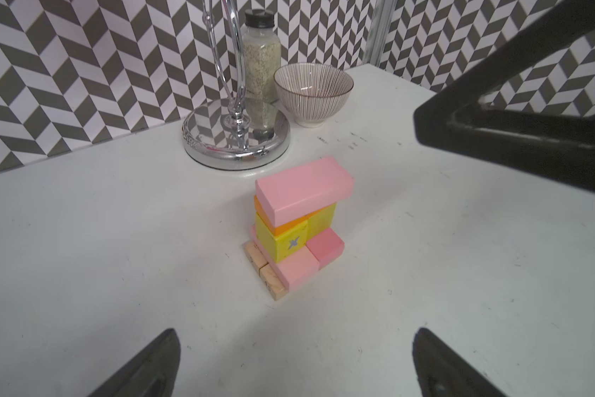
Q1. Tell me the end-effector-frame translation to the chrome stand at <236, 131>.
A1. Roughly 7.2 cm to the left, 2.7 cm up and 27.3 cm forward.

Q2. The gripper needs to line up with the small tan wood block at <278, 291>; what side-to-side move does that take?
A2. Estimate: 0.9 cm to the left.

Q3. The jar at <262, 46> is the target. How far do I shift sideways and vertically to align?
A3. You'd go 3.9 cm to the left and 12.8 cm up.

Q4. How far forward is the jar at <262, 46>, measured from the fingertips along where the gripper points?
A4. I'd say 35.3 cm.

